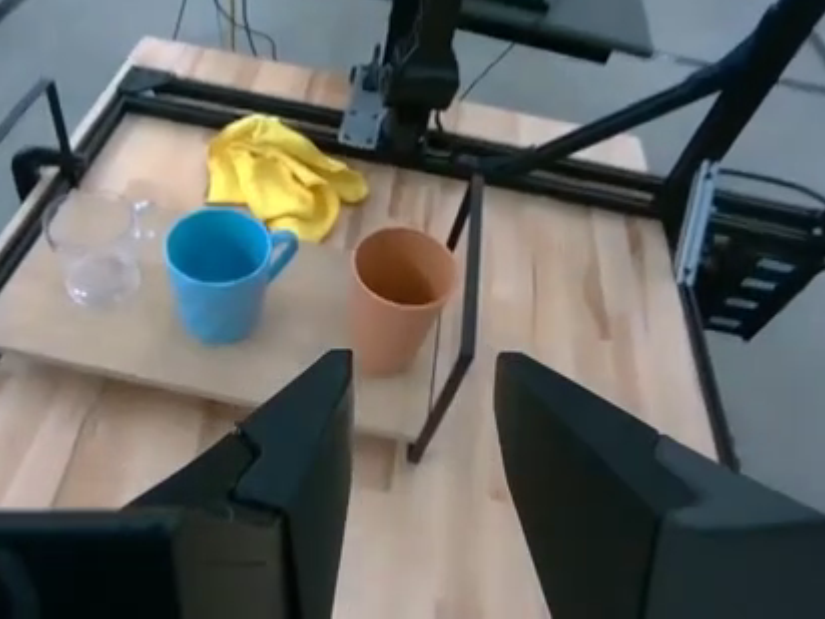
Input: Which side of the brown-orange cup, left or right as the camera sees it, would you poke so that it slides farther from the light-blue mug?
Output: left
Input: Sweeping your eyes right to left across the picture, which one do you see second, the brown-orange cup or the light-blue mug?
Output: the light-blue mug
